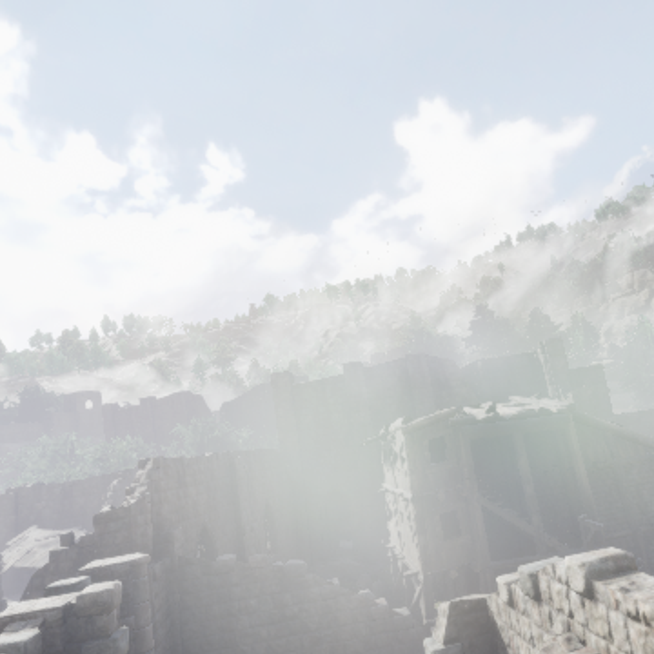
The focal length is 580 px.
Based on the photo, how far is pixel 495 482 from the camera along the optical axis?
24192mm

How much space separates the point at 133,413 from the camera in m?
66.8

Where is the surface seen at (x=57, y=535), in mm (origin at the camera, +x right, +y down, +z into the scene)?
(-16216, 12921, 37600)

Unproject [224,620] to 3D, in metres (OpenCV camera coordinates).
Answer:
(-3.42, 10.24, 20.59)

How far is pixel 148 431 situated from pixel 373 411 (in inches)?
1400

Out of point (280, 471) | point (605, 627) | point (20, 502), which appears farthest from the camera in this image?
point (20, 502)

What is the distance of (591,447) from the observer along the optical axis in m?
24.6

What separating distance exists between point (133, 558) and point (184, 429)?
3555 centimetres

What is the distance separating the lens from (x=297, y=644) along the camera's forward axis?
20392mm

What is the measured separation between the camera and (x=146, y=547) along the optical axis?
65.1 feet

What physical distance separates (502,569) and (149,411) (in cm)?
4971

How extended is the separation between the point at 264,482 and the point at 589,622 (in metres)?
27.0

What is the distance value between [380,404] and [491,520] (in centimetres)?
1511

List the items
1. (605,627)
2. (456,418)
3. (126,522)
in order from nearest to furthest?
1. (605,627)
2. (126,522)
3. (456,418)

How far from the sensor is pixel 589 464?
2433 cm

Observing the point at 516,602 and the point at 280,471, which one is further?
the point at 280,471

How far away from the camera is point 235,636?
2045 cm

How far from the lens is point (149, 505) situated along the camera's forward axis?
67.0ft

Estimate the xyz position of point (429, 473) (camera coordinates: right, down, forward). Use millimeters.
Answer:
(4091, 5821, 22329)

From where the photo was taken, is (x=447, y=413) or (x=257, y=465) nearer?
(x=447, y=413)

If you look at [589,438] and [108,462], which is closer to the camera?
[589,438]

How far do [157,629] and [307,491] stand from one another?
19.9m

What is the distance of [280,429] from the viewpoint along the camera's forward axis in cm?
3900
